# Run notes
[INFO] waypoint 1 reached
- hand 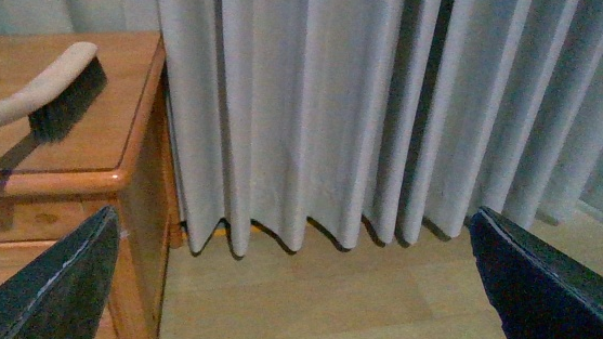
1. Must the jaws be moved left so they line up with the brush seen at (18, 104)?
yes
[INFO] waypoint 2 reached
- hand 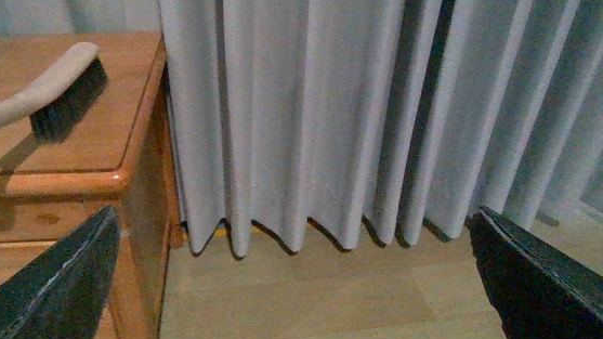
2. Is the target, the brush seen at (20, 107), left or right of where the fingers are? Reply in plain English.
Left, that's it.
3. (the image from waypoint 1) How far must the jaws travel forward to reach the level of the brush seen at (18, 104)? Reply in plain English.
Approximately 0.268 m.
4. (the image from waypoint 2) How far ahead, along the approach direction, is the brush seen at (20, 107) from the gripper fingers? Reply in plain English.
0.265 m along the approach axis.
